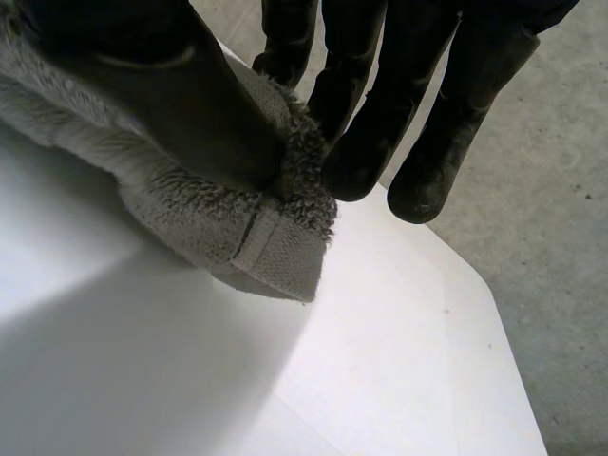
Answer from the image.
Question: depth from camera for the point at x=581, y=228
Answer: 608 mm, roughly.

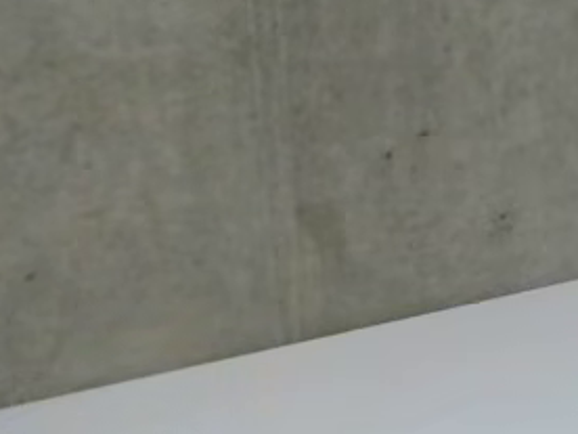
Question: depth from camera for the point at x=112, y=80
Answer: 641 mm, roughly.

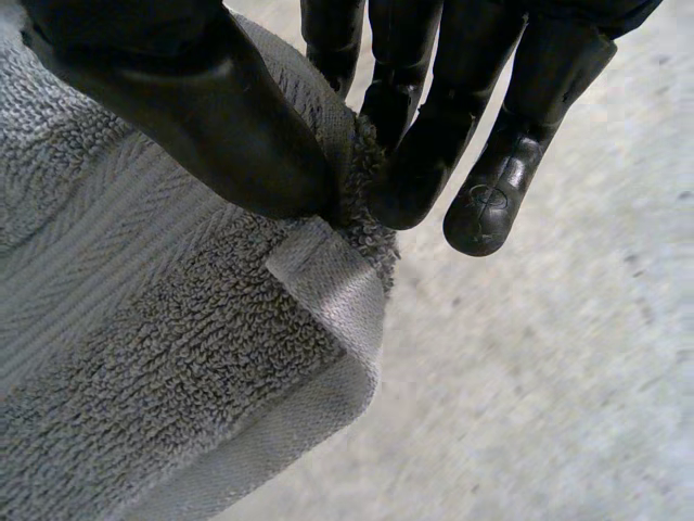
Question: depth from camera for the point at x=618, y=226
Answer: 617 mm, roughly.

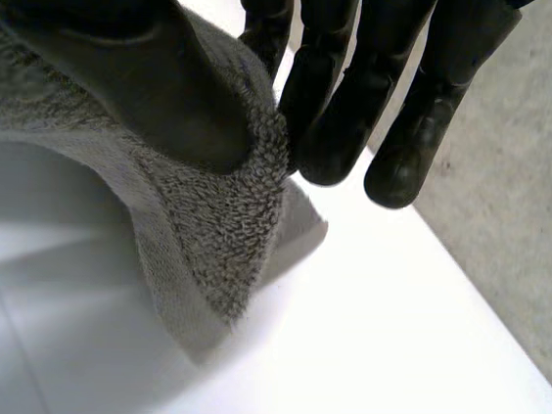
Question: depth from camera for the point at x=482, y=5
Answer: 97 mm, roughly.

